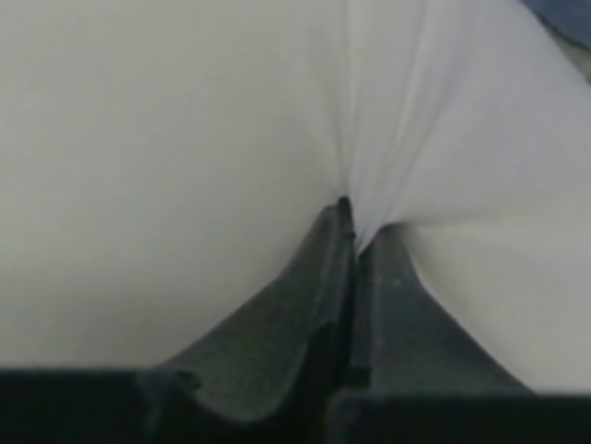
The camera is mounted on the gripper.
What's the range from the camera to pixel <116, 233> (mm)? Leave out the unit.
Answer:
162
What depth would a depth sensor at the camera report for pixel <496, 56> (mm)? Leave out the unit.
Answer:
159
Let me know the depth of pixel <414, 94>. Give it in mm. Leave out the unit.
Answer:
152
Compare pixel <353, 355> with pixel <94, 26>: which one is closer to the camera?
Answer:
pixel <353, 355>
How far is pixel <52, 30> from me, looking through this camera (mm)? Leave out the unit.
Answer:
160
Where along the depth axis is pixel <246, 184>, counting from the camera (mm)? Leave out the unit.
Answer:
163
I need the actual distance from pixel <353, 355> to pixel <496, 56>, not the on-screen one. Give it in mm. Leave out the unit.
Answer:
90
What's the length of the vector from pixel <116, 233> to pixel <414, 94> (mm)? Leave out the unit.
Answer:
61
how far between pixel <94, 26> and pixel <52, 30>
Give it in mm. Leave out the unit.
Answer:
8
